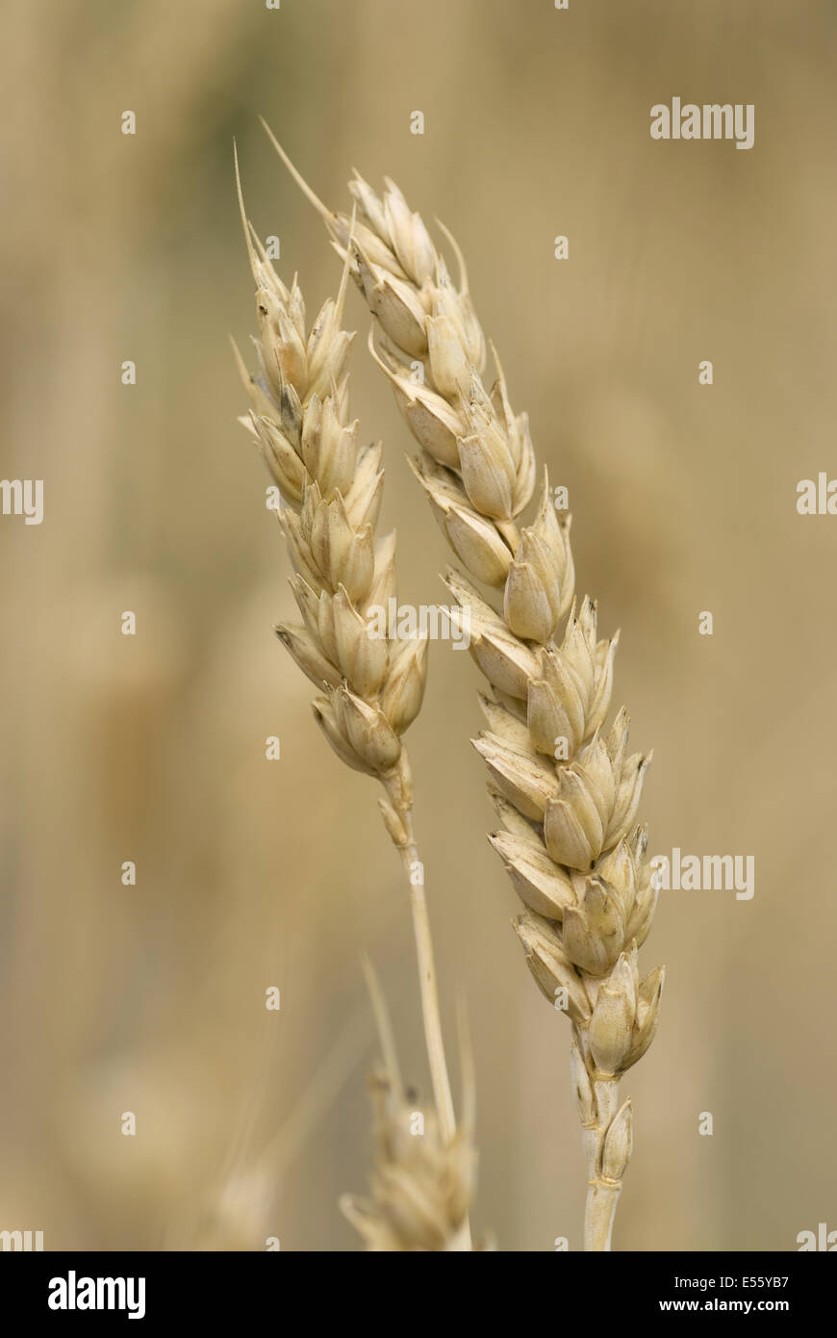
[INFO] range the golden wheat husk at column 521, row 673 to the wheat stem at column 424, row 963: 0.027 m
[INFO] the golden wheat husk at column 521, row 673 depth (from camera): 0.148 m
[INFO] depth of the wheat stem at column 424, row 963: 0.141 m
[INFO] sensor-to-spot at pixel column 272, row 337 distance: 0.151 m
